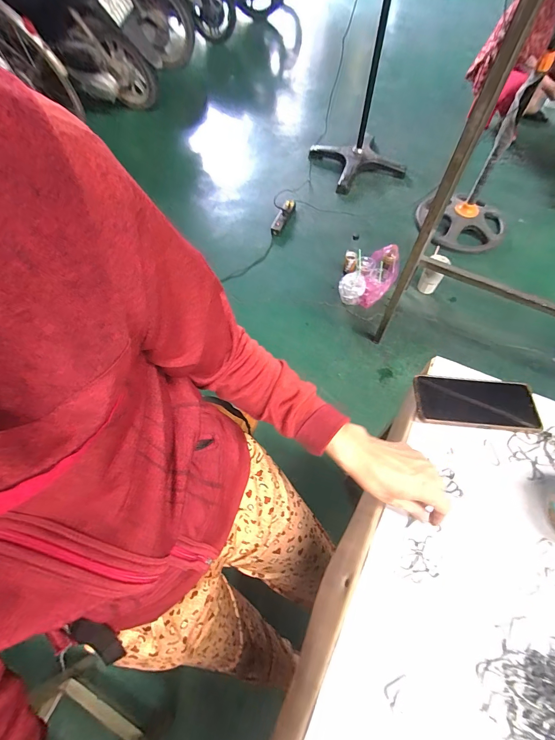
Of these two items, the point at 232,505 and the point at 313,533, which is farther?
the point at 313,533

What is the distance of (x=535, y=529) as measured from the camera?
388mm

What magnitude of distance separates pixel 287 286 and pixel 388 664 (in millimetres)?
1557

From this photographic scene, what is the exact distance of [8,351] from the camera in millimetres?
138

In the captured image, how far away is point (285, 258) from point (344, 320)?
0.513 m

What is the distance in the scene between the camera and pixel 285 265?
1784 millimetres

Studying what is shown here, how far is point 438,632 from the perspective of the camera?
337 millimetres

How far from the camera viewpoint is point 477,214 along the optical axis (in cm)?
182.0

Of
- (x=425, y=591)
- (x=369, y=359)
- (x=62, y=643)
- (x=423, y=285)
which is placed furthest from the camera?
(x=423, y=285)

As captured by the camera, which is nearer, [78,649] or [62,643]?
[62,643]

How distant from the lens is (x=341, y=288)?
155.8 cm

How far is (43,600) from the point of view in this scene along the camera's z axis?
8.04 inches

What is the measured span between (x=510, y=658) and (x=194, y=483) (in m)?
0.386

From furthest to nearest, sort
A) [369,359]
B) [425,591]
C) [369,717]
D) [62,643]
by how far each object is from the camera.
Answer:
[369,359] → [425,591] → [369,717] → [62,643]

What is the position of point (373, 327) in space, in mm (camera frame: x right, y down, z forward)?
(459, -195, 1546)

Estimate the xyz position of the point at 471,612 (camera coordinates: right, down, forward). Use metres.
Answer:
(0.218, 0.273, 0.346)

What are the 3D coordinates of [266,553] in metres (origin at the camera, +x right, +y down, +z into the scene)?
(-0.017, 0.287, 0.487)

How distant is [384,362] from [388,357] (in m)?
0.038

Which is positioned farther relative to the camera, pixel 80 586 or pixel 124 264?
pixel 80 586

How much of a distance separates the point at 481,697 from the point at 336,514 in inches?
25.24

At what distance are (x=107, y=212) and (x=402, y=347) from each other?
148.1 centimetres

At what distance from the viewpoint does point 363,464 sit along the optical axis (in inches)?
13.26

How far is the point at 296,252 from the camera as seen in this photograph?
1.823 meters
